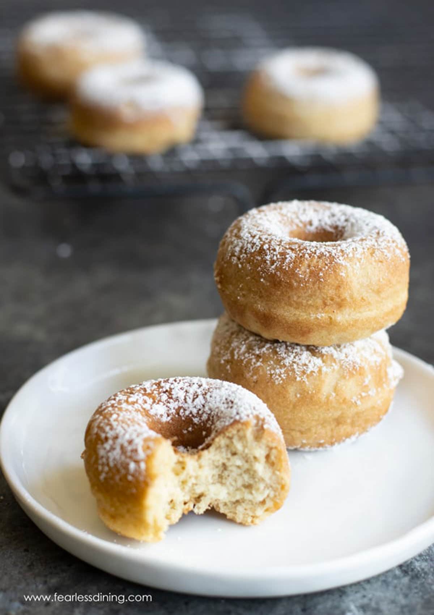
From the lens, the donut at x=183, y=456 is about forty-seven centimetres away.
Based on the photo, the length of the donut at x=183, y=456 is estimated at seven centimetres.
